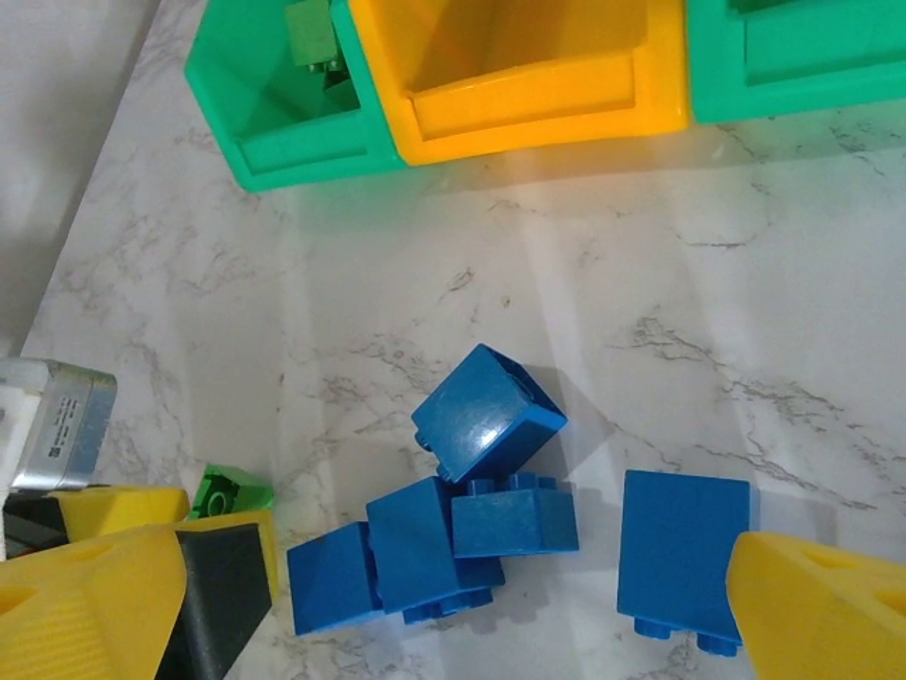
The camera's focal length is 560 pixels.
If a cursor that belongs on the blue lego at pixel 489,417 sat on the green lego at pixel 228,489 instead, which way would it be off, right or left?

left

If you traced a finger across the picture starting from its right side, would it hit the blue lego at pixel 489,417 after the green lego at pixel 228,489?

no

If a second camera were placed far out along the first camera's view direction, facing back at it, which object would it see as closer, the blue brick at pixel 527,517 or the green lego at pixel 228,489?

the green lego

